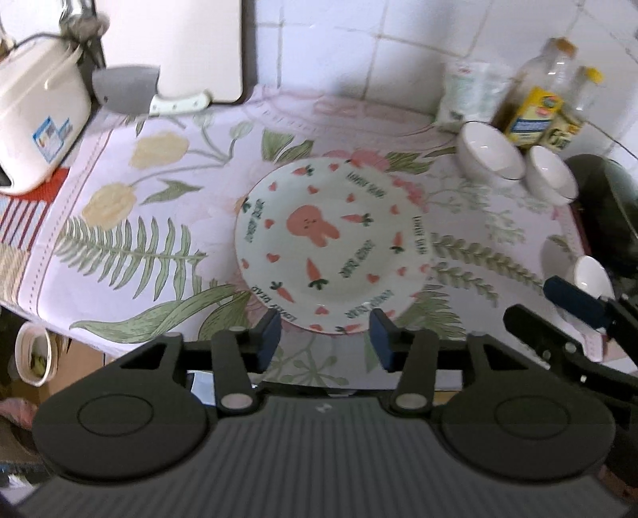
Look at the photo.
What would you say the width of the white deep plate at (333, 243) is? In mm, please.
Looks like 198 mm.
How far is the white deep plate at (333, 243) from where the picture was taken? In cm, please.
31.8 cm.
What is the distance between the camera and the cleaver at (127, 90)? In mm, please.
Roughly 385 mm.
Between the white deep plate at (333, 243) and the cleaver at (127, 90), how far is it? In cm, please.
About 44.6 cm apart.
